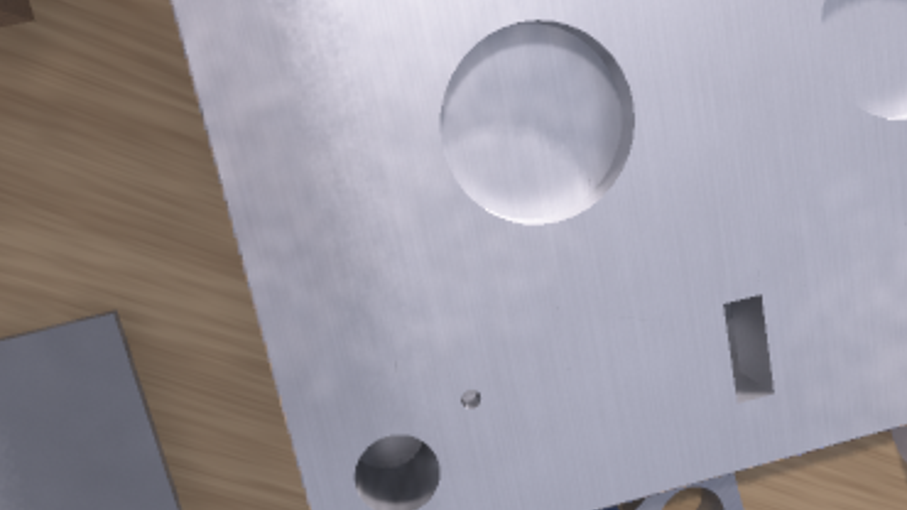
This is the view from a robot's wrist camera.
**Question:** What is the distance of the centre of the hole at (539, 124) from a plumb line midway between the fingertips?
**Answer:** 5.9 cm

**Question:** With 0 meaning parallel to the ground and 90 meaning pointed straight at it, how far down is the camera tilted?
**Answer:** 77 deg

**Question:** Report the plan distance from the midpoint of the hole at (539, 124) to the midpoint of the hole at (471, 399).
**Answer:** 5.8 cm

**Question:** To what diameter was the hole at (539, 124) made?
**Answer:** 4.0 cm

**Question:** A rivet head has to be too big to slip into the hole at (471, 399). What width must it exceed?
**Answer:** 0.4 cm

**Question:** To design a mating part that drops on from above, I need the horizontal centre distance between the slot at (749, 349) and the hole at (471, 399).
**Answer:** 6.3 cm

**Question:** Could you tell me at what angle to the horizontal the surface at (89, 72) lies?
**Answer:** 0 deg

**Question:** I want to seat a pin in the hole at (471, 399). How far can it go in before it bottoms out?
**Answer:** 0.5 cm

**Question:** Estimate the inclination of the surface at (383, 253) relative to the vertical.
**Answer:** 90 deg

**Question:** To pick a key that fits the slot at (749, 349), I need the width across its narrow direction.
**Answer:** 0.9 cm

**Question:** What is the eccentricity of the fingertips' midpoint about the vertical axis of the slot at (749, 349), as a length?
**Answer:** 7.7 cm

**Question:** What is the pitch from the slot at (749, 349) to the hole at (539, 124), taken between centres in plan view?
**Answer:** 6.9 cm

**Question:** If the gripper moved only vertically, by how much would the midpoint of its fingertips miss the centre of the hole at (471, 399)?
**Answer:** 1.6 cm

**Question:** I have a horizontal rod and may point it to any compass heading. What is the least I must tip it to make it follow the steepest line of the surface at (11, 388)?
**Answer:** 0 deg

